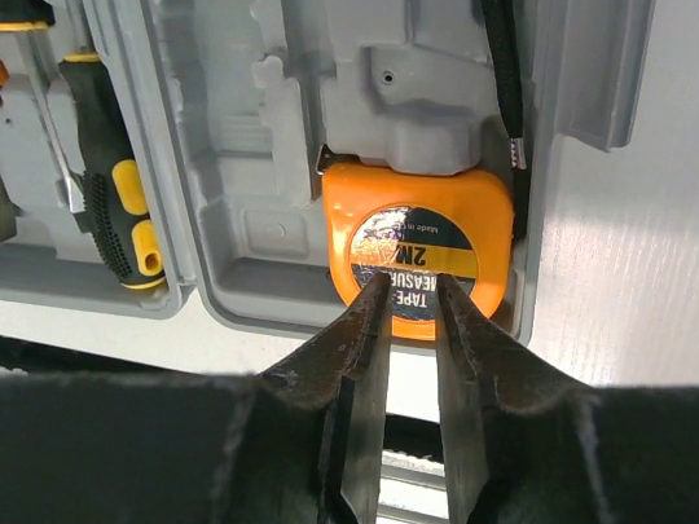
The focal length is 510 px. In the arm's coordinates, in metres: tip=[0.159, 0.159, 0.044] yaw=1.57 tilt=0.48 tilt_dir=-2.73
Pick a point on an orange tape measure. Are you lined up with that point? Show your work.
Orange tape measure: pixel (414, 243)
Going straight down, the gripper lands at: (418, 264)
Gap right in the image ≈ -0.001 m
Gap up in the image ≈ 0.007 m
Image right, in the arm's axes = (cos(yaw), sin(yaw)) = (cos(1.57), sin(1.57)) = (0.001, 1.000)
Image up, in the arm's axes = (-sin(yaw), cos(yaw)) = (-1.000, 0.001)
Move = gap right × image right + gap up × image up = -0.001 × (0.001, 1.000) + 0.007 × (-1.000, 0.001) = (-0.007, -0.001) m
New position = tip + move = (0.159, 0.159) + (-0.007, -0.001) = (0.152, 0.158) m
Distance to move = √((-0.007)² + (-0.001)²) = 0.007 m
Lined up (within 0.02 m)? 0.007 < 0.02, so yes
